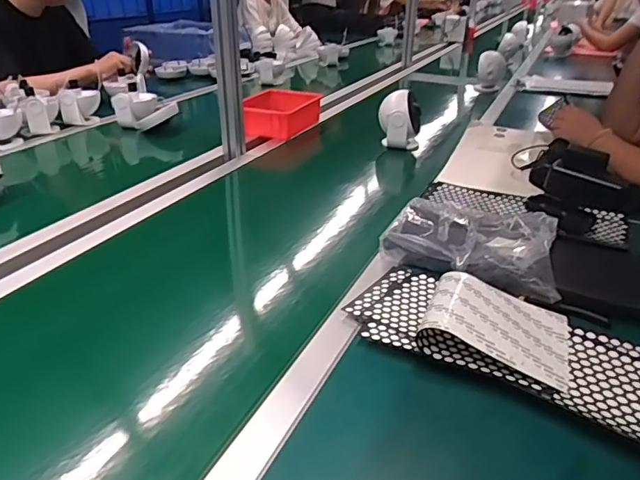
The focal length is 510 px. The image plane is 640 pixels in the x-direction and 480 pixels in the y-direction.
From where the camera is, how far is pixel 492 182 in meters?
1.118

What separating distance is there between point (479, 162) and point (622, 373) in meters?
0.676

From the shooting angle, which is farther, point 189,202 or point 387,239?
point 189,202

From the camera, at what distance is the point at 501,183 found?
1.101m

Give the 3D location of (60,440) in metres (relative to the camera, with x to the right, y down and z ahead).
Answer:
(-0.569, 0.439, 1.113)

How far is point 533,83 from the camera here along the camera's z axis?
2.043 meters

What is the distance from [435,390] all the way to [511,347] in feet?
0.314

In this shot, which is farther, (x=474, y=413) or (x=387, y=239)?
(x=387, y=239)

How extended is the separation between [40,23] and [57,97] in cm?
48.8

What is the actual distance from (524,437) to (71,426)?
104.3 cm

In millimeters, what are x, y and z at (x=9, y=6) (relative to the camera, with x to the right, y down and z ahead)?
(-921, -692, 1500)

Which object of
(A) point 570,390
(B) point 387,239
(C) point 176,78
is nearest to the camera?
(A) point 570,390

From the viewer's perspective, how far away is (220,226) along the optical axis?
1272mm

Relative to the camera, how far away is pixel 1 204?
1.010 meters

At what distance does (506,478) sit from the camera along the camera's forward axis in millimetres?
435

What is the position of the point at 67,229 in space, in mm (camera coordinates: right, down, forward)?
(-421, -17, 844)

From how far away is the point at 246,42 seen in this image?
8.327 feet

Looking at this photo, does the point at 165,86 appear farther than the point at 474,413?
Yes

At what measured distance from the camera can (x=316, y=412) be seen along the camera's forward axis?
0.505m

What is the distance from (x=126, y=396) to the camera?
4.040 ft

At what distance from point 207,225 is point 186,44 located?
144.6cm

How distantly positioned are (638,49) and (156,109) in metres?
1.214

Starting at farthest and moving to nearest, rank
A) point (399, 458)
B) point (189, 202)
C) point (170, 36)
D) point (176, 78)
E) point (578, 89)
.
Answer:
point (170, 36) → point (176, 78) → point (578, 89) → point (189, 202) → point (399, 458)
